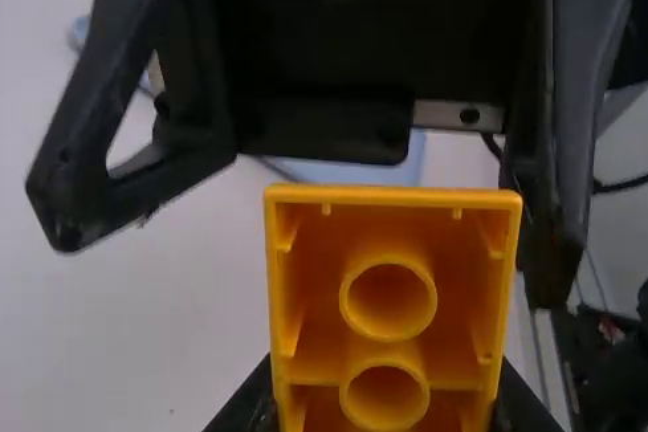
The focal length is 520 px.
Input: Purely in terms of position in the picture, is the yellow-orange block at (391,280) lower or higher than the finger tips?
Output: Higher
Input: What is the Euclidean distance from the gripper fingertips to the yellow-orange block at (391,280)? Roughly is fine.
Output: About 3 cm
